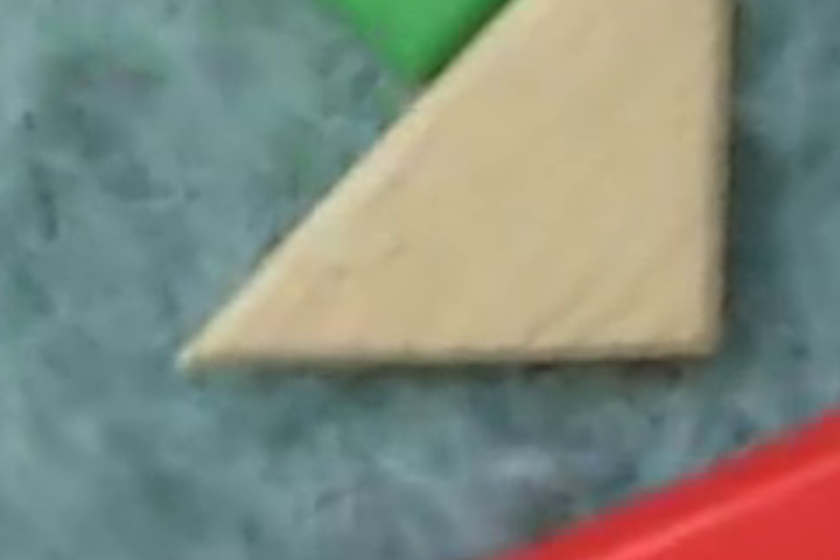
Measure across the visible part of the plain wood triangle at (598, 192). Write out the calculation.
True size ~ 2.3 cm
Edges: (456, 59), (722, 308)
Size in pixels = sqrt((722 - 456)**2 + (308 - 59)**2) = 364 px
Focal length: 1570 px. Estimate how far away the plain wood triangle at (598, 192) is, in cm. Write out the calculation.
Distance = focal length * true size / size in pixels = 1570 * 2.3 / 364 = 9.9 cm
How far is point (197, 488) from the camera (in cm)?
11.6
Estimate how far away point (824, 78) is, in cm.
10.1
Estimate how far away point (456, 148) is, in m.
0.097
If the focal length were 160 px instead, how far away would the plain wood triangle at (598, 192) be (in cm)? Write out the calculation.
Distance = focal length * true size / size in pixels = 160 * 2.3 / 364 = 1.0 cm
